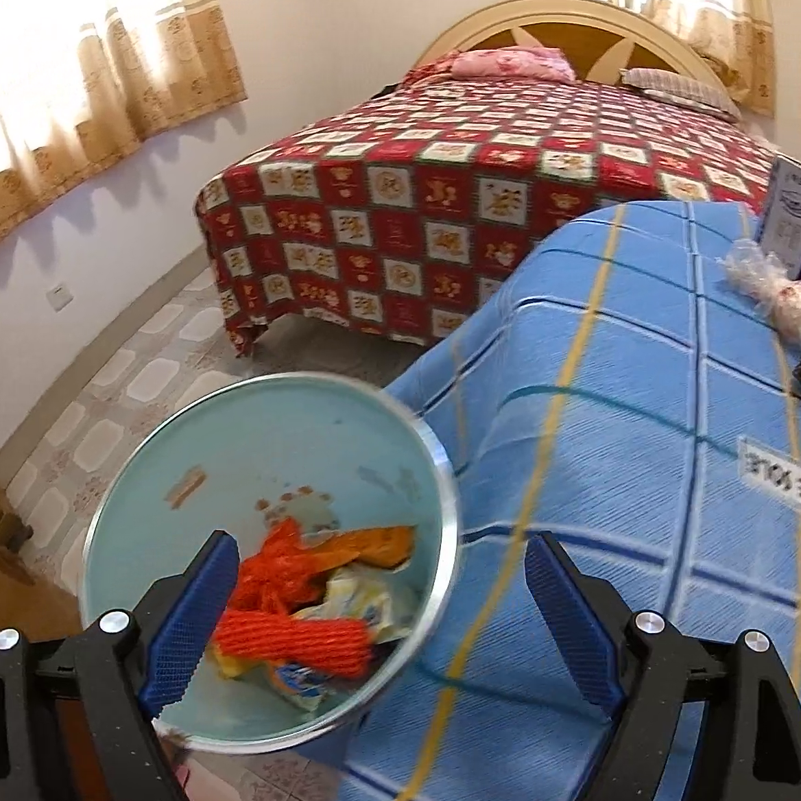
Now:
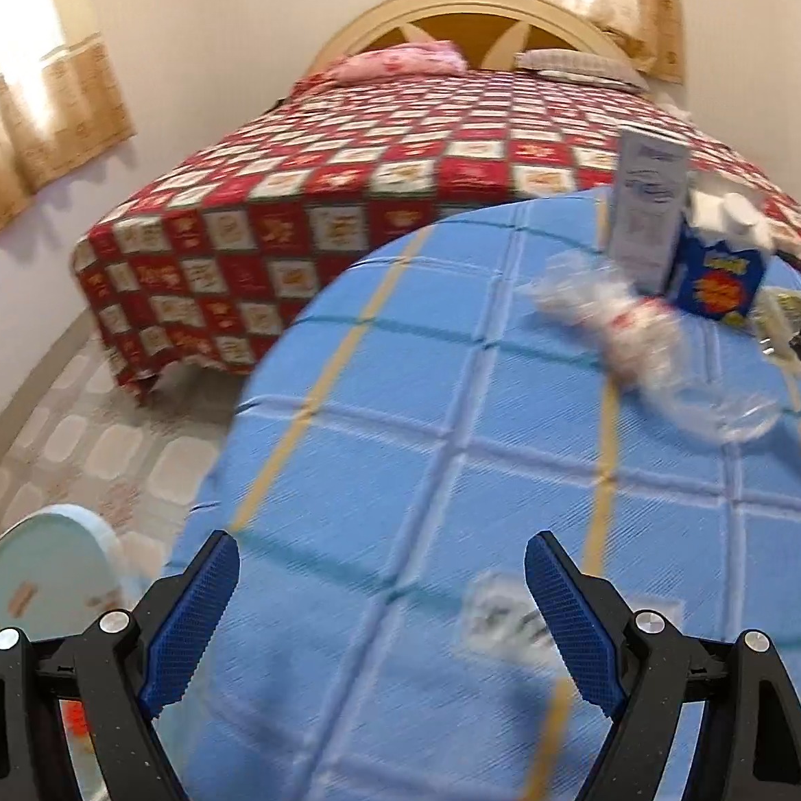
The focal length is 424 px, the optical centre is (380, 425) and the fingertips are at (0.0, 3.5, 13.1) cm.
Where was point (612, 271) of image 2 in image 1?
[775, 259]
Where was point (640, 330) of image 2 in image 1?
[800, 300]
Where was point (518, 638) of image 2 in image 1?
[771, 480]
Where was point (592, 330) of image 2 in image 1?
[762, 298]
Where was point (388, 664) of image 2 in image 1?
[708, 486]
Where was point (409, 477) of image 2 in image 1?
[680, 367]
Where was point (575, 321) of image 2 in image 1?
[750, 291]
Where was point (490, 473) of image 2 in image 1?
[725, 375]
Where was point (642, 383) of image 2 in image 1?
out of view
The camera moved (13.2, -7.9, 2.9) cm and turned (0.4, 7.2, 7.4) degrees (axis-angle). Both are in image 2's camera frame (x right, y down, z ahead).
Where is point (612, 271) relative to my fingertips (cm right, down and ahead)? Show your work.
Same point in image 1: (775, 259)
Lens distortion: too large to triangulate
Depth by eye ≈ 22.2 cm
Right of the camera ≈ 14.4 cm
Down from the camera ≈ -9.6 cm
From the fingertips = (right, down, depth) - fingertips = (14.4, -9.6, 22.2) - (0.0, 3.5, 13.1) = (14.4, -13.1, 9.1) cm
Between the fingers? no
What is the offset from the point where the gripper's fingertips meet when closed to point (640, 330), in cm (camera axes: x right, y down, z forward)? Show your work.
Same point in image 1: (800, 300)
Lens distortion: too large to triangulate
Depth by eye ≈ 19.3 cm
Right of the camera ≈ 14.0 cm
Down from the camera ≈ -5.1 cm
From the fingertips = (right, down, depth) - fingertips = (14.0, -5.1, 19.3) - (0.0, 3.5, 13.1) = (14.0, -8.6, 6.2) cm
Between the fingers? no
